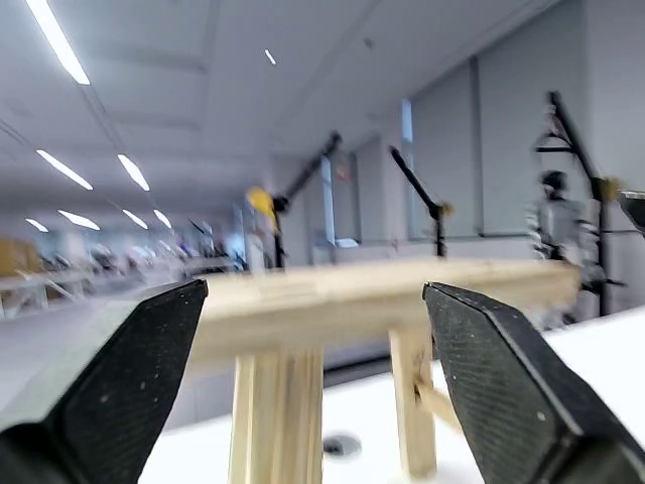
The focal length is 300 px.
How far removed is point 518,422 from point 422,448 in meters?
0.316

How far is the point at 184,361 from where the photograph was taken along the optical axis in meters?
0.086

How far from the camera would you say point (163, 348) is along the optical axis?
2.96 inches

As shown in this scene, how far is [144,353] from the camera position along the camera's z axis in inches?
2.66

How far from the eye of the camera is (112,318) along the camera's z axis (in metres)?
0.064

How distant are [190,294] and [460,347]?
7.5 cm

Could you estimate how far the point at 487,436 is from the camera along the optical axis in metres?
0.065

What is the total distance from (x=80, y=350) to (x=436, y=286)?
89mm

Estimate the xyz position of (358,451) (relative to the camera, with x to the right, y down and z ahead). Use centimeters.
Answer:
(4.5, 23.2, 38.0)

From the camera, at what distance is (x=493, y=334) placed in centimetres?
6.3

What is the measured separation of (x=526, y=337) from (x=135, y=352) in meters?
0.080

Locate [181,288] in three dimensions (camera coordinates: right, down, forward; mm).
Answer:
(-40, 7, 86)

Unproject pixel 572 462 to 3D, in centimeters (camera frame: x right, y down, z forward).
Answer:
(3.8, 3.0, 4.6)

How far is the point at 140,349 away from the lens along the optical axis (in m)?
0.066

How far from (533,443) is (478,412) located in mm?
17

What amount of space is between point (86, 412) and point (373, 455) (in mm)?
393

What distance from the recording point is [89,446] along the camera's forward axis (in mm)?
52

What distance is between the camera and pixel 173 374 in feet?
0.261
